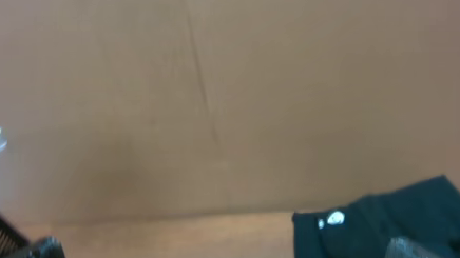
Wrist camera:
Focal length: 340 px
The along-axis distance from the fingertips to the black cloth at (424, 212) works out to 29.4 cm.
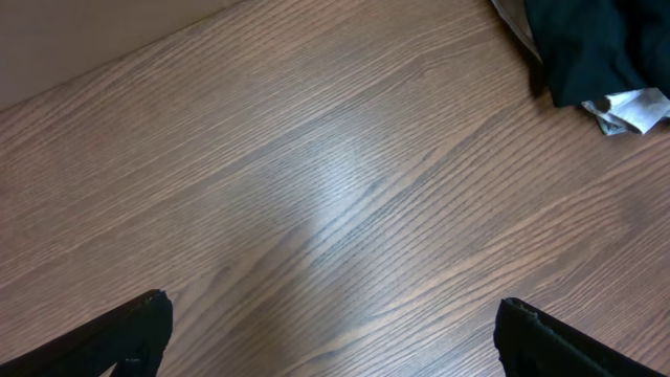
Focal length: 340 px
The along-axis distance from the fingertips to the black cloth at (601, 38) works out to 28.7 cm.
